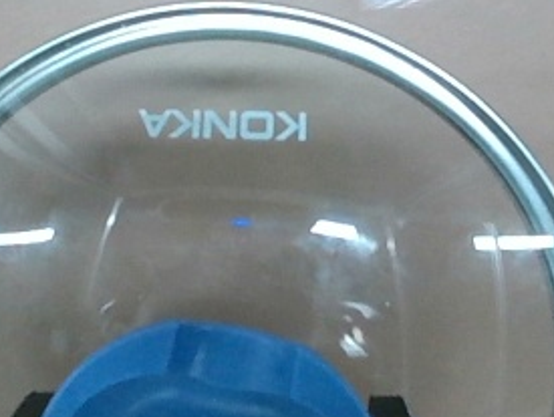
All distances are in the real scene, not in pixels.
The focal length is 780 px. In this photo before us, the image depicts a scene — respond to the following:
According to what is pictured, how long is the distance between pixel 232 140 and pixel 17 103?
3.38 inches

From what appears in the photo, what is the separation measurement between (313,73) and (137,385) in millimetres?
138

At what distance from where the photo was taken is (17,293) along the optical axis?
0.259 meters

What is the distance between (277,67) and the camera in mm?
248

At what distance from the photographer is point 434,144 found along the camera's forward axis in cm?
25.6

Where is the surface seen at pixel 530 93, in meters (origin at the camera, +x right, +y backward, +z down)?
(0.094, -0.288, -0.043)

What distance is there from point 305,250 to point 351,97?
53 millimetres

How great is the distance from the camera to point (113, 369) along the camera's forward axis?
0.465 ft

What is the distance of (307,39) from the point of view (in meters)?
0.180

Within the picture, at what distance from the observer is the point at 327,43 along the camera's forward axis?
0.590 ft

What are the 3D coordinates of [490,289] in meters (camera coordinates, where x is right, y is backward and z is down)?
(0.071, -0.263, 0.026)

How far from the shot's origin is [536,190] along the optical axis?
185 mm

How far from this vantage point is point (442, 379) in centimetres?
27.1

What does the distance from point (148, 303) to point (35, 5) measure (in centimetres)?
11.2

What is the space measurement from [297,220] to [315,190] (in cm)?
1.2

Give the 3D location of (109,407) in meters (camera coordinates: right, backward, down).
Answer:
(-0.029, -0.138, 0.034)

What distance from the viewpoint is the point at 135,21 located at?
179mm

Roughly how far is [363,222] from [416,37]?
73mm
